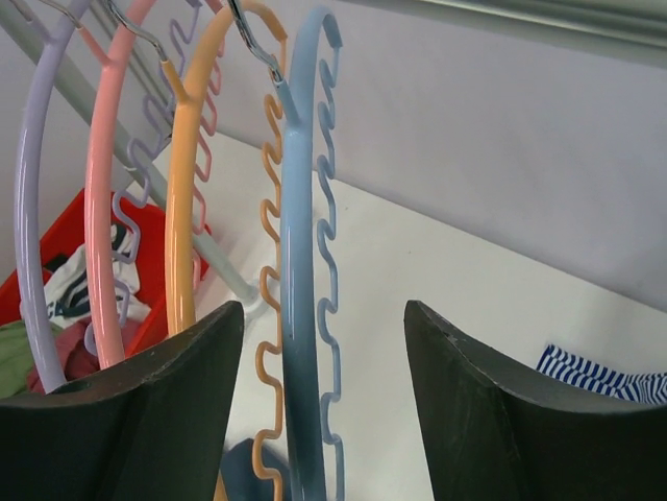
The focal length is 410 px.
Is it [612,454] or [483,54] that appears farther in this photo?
[483,54]

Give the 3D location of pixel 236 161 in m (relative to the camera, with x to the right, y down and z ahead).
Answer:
(-0.195, -0.186, 0.817)

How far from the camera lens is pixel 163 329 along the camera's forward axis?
628 millimetres

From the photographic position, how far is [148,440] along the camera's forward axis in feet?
0.236

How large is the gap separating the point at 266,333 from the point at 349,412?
175 mm

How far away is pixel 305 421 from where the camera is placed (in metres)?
0.128

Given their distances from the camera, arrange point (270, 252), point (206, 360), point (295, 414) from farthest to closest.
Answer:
point (270, 252) → point (295, 414) → point (206, 360)

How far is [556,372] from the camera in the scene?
538 millimetres

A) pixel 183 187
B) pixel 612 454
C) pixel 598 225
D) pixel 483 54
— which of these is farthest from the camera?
pixel 598 225

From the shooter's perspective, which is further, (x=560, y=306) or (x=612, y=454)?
(x=560, y=306)

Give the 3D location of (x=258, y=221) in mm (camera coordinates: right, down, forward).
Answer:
(-134, -58, 737)

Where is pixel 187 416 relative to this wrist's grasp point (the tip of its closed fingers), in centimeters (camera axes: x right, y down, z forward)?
(-2.9, 1.6, -5.8)

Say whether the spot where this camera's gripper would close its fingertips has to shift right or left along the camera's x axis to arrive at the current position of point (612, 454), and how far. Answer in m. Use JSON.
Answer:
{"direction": "right", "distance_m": 0.035}

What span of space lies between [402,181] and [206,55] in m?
0.490

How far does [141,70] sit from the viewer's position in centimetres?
81.5

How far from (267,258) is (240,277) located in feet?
0.404

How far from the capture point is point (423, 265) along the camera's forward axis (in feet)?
2.123

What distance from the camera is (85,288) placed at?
0.668 m

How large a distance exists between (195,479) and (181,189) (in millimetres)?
110

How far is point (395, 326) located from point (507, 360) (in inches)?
20.62

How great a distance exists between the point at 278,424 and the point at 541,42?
0.531 metres

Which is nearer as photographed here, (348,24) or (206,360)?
(206,360)

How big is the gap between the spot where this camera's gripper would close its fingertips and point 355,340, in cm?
47.2

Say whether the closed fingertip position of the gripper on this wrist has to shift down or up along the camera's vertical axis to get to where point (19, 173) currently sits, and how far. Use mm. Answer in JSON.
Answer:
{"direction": "up", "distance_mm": 62}

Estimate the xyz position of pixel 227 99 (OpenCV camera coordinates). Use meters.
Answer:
(-0.197, -0.287, 0.756)

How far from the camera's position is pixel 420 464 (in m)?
0.517

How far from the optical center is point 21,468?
0.156 ft
